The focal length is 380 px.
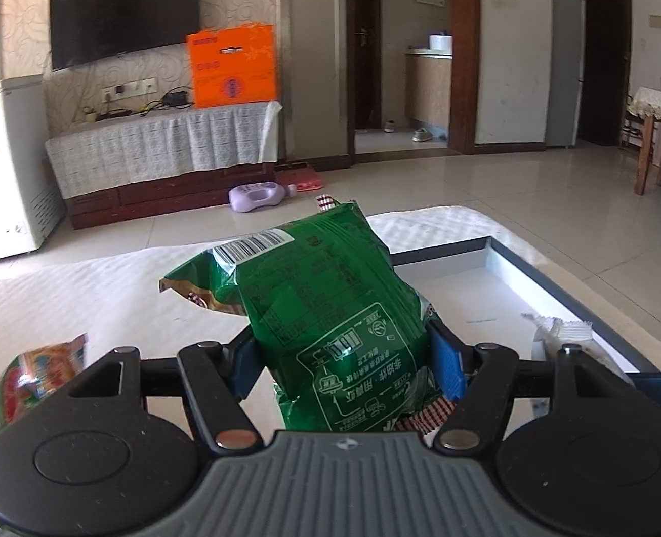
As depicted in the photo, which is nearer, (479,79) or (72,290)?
(72,290)

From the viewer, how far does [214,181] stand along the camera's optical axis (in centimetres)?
179.6

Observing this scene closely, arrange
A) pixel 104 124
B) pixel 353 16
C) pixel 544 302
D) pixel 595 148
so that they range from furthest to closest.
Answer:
1. pixel 595 148
2. pixel 353 16
3. pixel 104 124
4. pixel 544 302

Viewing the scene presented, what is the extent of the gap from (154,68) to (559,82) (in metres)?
3.165

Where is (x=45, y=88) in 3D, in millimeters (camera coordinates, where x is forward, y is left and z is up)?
(1578, 1724, 1013)

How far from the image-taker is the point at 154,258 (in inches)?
18.80

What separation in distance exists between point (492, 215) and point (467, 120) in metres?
1.201

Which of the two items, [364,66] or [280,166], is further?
[364,66]

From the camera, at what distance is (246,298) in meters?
0.121

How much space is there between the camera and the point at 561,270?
409 millimetres

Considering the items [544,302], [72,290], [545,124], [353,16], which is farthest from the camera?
[545,124]

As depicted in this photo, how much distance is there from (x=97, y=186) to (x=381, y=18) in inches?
116.43

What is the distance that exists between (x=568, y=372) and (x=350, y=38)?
2.330 metres

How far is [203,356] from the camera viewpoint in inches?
3.83

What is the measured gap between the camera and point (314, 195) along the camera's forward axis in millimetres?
1918

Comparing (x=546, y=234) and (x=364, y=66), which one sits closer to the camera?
(x=546, y=234)

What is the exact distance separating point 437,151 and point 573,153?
1.367m

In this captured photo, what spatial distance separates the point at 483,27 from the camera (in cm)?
214.3

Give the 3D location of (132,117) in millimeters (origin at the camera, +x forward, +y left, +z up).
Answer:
(1627, 1019, 744)

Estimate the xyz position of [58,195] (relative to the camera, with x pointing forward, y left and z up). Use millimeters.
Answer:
(1747, 1580, 383)

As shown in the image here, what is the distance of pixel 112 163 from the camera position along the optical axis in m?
1.593

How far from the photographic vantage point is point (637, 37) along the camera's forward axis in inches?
100.04

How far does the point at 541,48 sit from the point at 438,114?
1122mm
